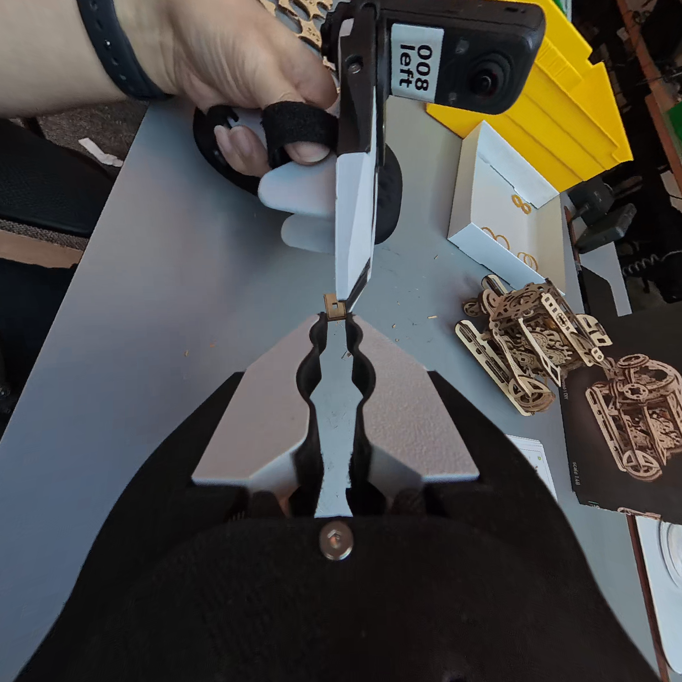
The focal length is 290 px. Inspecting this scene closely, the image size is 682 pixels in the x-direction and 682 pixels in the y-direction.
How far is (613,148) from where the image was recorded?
14.86 inches

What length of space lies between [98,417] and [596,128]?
1.904 ft

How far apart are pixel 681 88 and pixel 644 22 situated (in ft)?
1.407

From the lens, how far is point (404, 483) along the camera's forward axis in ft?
0.216

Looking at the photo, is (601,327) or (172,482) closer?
(172,482)

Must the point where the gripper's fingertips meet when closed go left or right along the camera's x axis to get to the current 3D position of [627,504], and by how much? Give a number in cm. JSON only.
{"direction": "right", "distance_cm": 27.7}

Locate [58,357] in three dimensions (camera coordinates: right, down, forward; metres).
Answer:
(-0.147, 0.008, 0.149)

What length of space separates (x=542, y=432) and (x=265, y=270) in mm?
338

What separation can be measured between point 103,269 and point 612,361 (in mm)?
463

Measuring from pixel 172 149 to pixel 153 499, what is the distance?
0.238 meters

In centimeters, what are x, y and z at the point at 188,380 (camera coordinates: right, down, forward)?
(-9.3, 2.4, 17.4)

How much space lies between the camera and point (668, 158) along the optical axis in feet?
4.468

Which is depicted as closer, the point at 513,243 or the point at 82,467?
the point at 82,467

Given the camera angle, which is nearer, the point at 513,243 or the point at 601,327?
the point at 601,327

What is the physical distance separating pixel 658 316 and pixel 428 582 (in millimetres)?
395

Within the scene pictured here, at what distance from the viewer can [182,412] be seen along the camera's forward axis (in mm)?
169

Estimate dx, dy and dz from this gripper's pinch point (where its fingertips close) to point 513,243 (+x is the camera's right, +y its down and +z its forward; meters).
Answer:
(0.238, -0.121, 0.238)

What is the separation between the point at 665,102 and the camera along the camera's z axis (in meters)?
1.521

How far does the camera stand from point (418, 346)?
26.7cm

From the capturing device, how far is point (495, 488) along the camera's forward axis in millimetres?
62

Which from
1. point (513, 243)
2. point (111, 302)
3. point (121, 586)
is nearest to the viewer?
point (121, 586)

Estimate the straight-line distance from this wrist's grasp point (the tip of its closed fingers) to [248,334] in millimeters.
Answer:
77

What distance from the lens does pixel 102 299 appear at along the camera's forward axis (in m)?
0.164

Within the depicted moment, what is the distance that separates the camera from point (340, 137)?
0.128 metres

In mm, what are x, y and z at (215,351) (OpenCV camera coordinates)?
(-81, 7, 185)

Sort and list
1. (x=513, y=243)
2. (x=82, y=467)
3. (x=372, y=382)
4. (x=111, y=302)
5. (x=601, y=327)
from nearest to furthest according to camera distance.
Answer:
(x=372, y=382) → (x=82, y=467) → (x=111, y=302) → (x=601, y=327) → (x=513, y=243)

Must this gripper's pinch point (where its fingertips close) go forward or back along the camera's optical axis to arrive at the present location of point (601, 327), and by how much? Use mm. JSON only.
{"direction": "forward", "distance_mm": 105}
